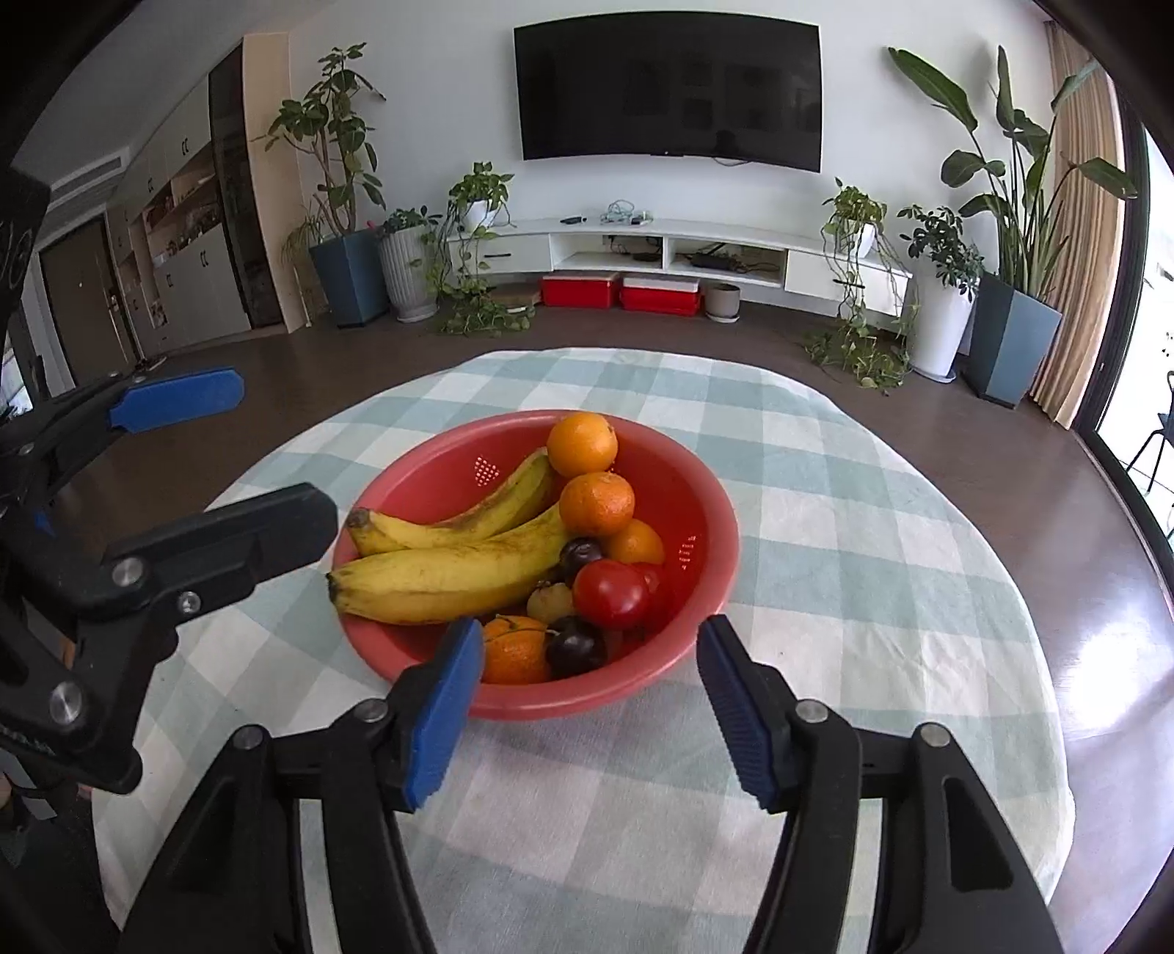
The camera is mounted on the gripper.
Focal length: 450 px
<question>Does the red tomato measure less than 1 cm from side to side?</question>
<answer>Nope</answer>
<question>Of the two, the orange and the red tomato, which is closest to the camera?</question>
<answer>The red tomato</answer>
<question>i need the depth for the red bowl</question>
<answer>21.2 cm</answer>
